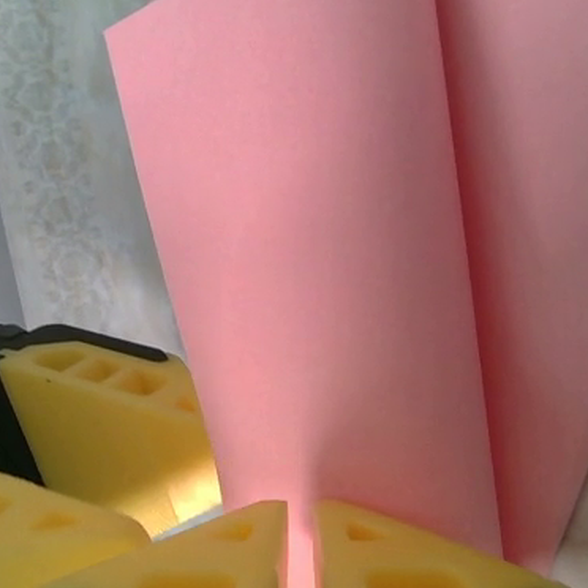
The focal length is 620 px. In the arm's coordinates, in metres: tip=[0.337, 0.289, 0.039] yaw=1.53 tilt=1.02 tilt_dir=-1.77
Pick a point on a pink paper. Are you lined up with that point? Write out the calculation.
Pink paper: at (283, 89)
Spot straight below the gripper: (444, 470)
Offset right in the image ~ -0.008 m
Offset up in the image ~ 0.063 m
Image right, in the arm's axes = (cos(yaw), sin(yaw)) = (cos(1.53), sin(1.53)) = (0.041, 0.999)
Image up, in the arm's axes = (-sin(yaw), cos(yaw)) = (-0.999, 0.041)
Move = offset right * image right + offset up * image up = -0.008 * (0.041, 0.999) + 0.063 * (-0.999, 0.041) = (-0.063, -0.005) m
Goal = tip + move = (0.337, 0.289) + (-0.063, -0.005) = (0.274, 0.284) m
Distance to move = sqrt((-0.063)**2 + (-0.005)**2) = 0.063 m
Lined up (within 0.02 m)? 0.063 >= 0.02, so no
